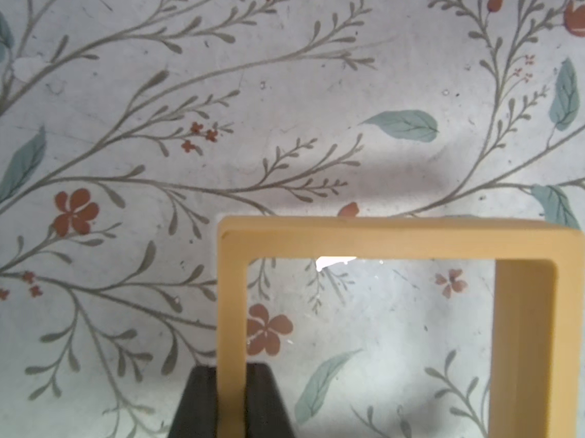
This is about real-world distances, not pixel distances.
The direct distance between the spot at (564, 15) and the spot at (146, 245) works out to 17.2 cm.
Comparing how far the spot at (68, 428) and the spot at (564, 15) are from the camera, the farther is the spot at (564, 15).
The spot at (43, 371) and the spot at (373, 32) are 15.9 cm apart.
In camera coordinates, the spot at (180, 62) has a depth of 11.0 cm.
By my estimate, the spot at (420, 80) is 13.0 cm from the camera.
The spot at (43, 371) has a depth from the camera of 11.0 cm.
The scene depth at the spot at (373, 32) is 12.5 cm.
